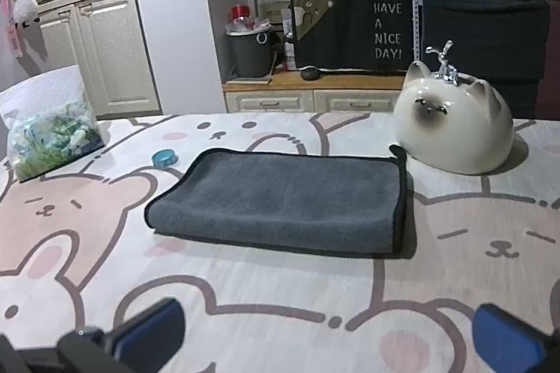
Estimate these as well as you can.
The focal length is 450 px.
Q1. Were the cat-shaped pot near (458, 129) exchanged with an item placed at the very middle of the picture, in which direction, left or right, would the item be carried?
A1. right

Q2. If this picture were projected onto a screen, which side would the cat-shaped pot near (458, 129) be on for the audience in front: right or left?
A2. right

